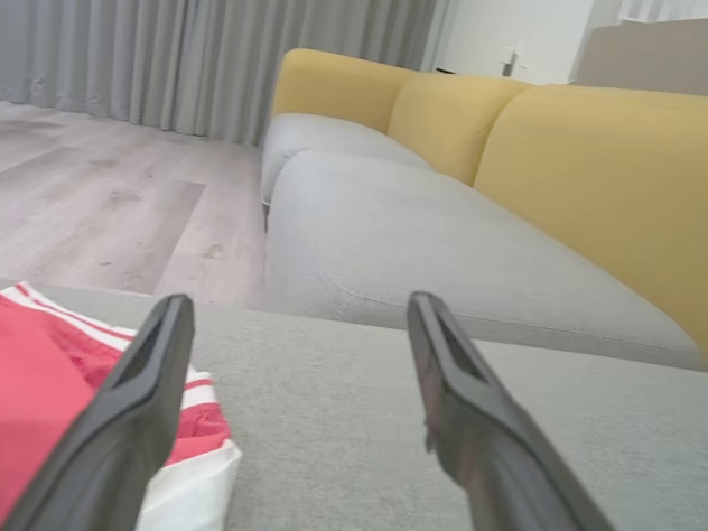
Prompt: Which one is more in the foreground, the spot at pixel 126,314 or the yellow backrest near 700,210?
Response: spot at pixel 126,314

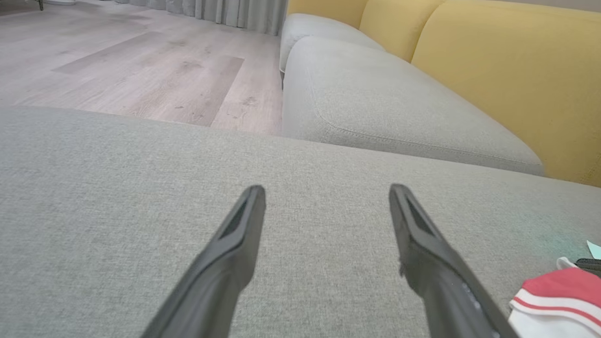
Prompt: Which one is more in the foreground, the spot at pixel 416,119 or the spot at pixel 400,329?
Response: spot at pixel 400,329

